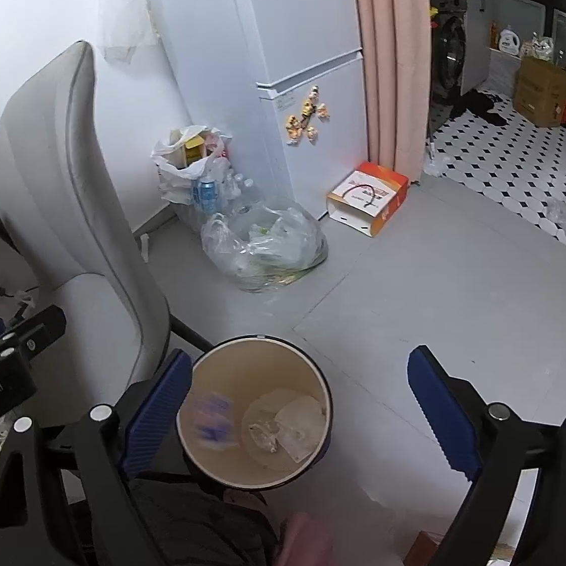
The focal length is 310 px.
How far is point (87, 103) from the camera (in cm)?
29.0
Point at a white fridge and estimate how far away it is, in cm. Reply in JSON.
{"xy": [254, 3], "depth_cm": 51.6}
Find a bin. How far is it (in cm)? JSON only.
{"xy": [243, 368], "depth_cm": 53.5}
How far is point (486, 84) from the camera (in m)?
1.842
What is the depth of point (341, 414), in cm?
75.4
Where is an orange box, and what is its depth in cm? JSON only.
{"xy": [369, 196], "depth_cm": 108.0}
